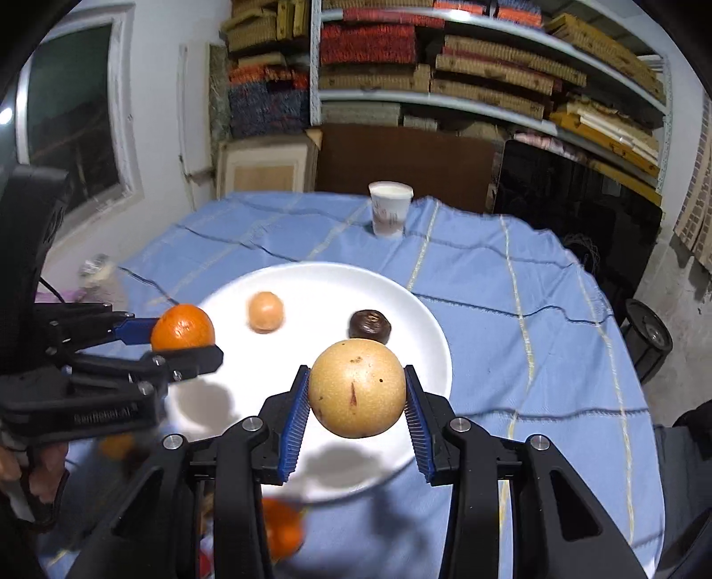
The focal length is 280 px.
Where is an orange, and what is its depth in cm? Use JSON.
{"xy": [183, 328], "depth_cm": 14.0}
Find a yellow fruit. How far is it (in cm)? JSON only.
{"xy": [357, 388], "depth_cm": 9.4}
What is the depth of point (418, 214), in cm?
53.9
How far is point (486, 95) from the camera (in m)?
0.844
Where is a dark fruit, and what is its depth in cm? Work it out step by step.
Pixel: (370, 325)
Edge pixels: (349, 321), (391, 329)
Apparent size = √((391 − 349)² + (329 − 321)²) = 43 px
Actual size ≈ 4.2 cm
Distance from the camera = focal length × actual size / apparent size = 280 × 4.2 / 43 = 27.3 cm
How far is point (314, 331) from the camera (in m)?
0.287
